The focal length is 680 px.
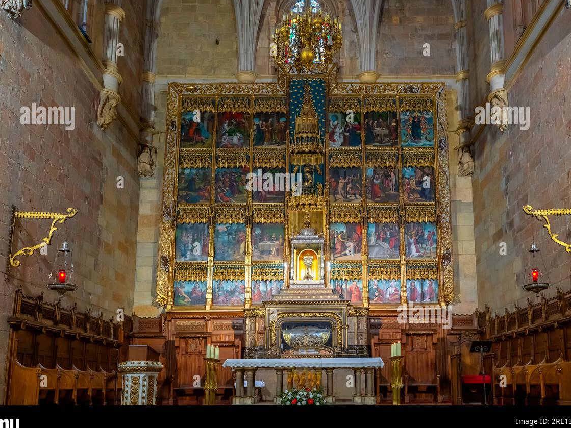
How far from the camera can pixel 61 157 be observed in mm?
13400

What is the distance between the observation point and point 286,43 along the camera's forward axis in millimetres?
16896

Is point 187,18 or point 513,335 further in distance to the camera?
point 187,18

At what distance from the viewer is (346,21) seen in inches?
821

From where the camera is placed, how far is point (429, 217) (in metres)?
18.9

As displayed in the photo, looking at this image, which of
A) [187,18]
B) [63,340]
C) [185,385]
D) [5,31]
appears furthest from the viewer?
[187,18]

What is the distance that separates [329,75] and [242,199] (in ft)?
14.7

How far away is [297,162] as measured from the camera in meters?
19.2

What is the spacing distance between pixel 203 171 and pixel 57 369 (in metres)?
8.69

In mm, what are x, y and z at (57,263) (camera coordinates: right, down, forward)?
(-4412, 960, 13086)

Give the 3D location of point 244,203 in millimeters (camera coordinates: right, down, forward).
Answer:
(-1154, -303, 19137)

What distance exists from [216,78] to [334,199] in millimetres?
5190

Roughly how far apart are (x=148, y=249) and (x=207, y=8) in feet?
25.6

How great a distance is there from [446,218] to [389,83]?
428 cm

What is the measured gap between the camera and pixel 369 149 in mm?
19384

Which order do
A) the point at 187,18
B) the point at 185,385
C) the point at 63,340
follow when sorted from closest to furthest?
1. the point at 63,340
2. the point at 185,385
3. the point at 187,18

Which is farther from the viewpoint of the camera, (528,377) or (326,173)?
(326,173)

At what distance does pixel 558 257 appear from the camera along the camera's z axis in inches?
495

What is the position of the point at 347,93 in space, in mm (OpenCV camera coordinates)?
(1803, -3518, 19810)

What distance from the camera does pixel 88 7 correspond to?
15.4m

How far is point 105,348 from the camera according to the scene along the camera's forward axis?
15.8 metres

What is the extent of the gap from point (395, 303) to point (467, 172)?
4.26 meters
